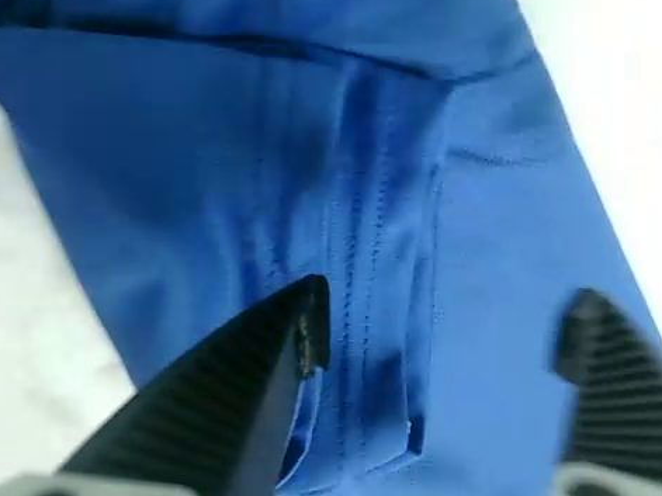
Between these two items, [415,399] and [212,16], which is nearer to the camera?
[212,16]

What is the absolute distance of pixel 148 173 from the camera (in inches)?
6.24

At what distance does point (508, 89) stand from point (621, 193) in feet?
0.158

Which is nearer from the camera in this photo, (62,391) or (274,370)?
(274,370)

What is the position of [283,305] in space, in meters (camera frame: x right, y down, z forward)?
(-0.009, 0.011, 0.126)

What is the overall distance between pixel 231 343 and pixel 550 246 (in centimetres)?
9.9

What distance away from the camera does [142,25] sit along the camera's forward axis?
14.9cm

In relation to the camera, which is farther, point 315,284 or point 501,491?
point 501,491

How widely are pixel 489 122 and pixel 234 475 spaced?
0.354ft

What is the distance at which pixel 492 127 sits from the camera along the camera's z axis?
158mm

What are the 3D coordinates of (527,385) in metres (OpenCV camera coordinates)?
(0.059, 0.041, 0.188)

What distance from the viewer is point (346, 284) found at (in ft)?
0.553

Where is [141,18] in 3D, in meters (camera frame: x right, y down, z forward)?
(-0.044, -0.053, 0.148)

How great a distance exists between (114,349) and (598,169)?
0.144 m

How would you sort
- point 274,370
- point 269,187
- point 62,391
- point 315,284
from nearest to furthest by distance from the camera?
point 274,370, point 315,284, point 269,187, point 62,391

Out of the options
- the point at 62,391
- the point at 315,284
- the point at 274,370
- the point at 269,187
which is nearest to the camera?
the point at 274,370

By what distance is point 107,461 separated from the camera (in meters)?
0.086

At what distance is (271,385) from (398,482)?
10.6 centimetres

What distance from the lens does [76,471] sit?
0.084 m

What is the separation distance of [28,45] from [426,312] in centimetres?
11.9

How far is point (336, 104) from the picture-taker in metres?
0.153

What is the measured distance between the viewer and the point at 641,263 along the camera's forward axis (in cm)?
18.1

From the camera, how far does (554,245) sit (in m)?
0.172
